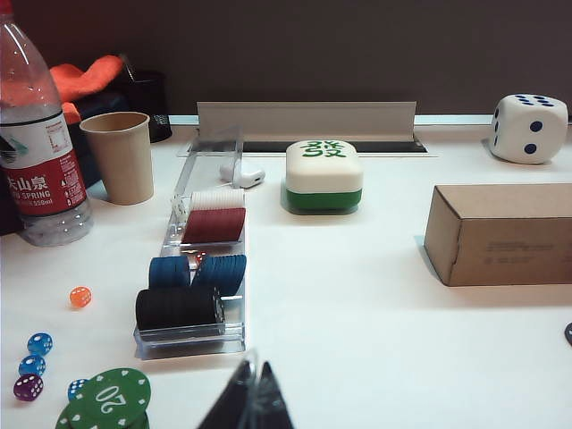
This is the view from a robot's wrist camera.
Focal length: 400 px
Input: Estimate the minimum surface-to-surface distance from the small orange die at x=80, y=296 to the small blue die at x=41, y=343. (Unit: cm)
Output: approx. 4 centimetres
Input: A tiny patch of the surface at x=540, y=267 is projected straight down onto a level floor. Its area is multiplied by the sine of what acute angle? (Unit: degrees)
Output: approx. 1°
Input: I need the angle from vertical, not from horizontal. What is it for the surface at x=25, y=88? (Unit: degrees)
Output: approx. 11°
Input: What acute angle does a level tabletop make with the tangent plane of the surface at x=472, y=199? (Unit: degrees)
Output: approx. 0°
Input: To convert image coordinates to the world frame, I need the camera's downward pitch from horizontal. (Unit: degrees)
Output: approx. 30°
